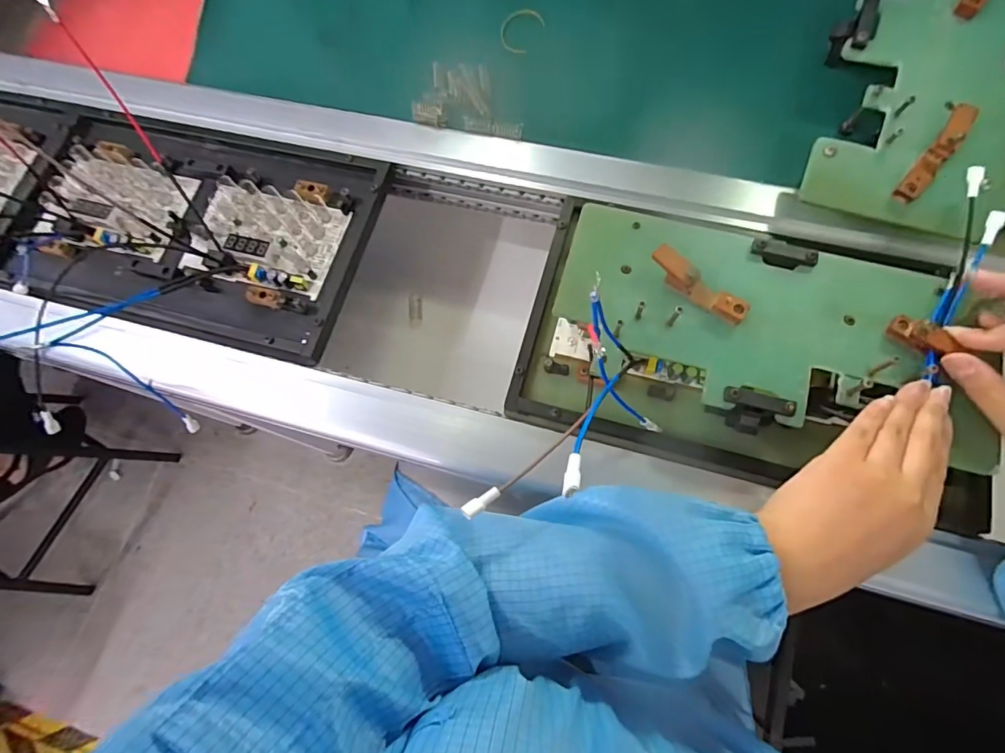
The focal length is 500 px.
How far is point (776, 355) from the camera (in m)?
0.335
